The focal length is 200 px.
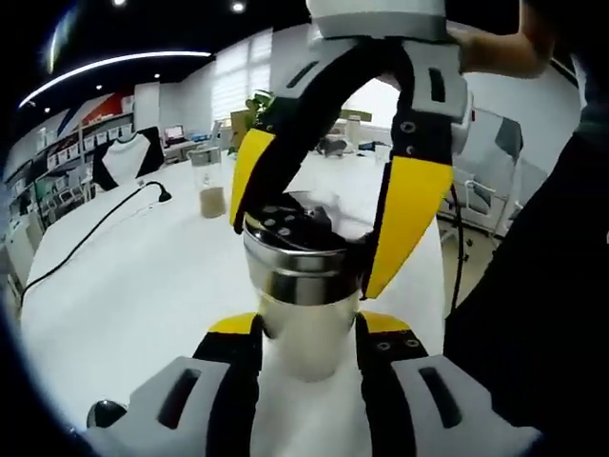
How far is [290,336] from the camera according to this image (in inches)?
3.38

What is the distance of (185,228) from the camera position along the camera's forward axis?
0.977 feet

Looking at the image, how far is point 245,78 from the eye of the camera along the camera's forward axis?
8.726 feet

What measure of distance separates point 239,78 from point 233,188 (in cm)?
393.4

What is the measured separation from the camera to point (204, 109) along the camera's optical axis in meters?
3.396

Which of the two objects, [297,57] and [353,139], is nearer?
[353,139]

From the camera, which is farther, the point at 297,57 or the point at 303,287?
the point at 297,57

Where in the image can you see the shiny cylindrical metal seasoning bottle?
(306, 286)

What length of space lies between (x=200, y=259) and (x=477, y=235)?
102.45 inches

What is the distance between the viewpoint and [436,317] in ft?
0.524

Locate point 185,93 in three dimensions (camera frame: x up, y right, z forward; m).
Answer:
(3.307, -3.145, 3.421)

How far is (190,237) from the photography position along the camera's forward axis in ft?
0.908

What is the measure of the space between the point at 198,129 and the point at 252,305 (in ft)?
16.108

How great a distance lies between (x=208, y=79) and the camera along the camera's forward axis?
300.7 centimetres

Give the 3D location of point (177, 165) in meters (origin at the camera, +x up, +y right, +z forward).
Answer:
(0.328, -0.715, 0.861)

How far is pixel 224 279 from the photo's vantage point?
8.09 inches

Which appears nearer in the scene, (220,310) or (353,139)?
(220,310)

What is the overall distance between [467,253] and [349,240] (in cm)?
192.9
